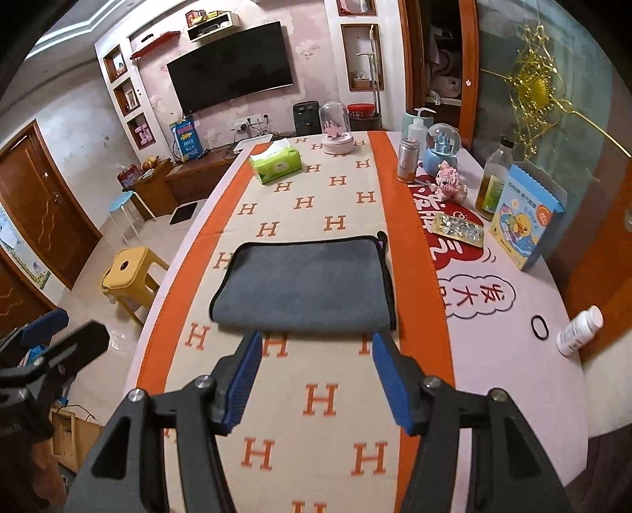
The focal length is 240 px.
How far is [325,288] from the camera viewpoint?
0.398 meters

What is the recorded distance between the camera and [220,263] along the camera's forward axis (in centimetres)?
48.4

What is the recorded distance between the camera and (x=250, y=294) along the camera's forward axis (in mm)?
403

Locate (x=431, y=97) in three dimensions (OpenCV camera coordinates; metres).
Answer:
(0.747, -1.132, 1.138)

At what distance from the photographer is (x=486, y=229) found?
0.439 meters

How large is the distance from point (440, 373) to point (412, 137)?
2.099ft

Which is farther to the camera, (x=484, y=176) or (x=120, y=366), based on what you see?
(x=120, y=366)

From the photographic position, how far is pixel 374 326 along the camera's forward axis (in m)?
0.329

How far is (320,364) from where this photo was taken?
1.074ft

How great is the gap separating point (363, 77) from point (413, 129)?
1446 millimetres

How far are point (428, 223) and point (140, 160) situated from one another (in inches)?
115.97

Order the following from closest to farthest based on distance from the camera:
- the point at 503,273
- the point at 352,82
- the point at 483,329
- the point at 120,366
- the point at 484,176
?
the point at 483,329 < the point at 503,273 < the point at 484,176 < the point at 120,366 < the point at 352,82

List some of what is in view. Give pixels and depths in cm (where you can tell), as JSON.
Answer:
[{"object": "green tissue box", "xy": [277, 164], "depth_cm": 63.7}, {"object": "snow globe", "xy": [442, 146], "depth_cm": 51.2}, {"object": "white bottle", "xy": [579, 330]}, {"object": "blue box", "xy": [525, 221]}, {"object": "pink glass dome", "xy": [336, 126]}]

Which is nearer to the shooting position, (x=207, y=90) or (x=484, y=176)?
(x=484, y=176)

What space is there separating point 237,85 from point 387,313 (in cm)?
218.8

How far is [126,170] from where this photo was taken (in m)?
1.703

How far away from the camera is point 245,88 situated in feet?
5.135

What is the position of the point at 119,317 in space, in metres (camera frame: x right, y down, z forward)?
(-1.571, 0.366, 1.413)
